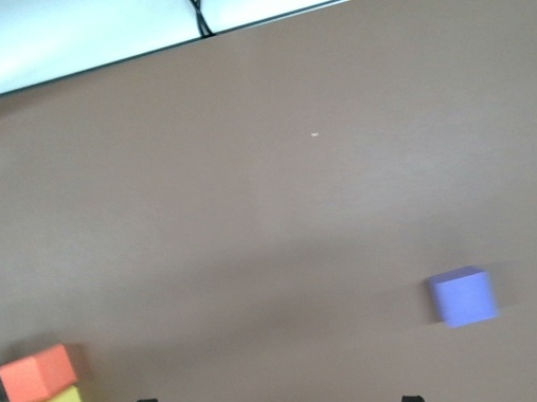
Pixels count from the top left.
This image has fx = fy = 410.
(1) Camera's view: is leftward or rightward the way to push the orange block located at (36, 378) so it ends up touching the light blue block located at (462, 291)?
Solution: rightward
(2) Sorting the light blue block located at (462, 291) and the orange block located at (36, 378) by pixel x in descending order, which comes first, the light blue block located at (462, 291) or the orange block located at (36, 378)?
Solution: the light blue block
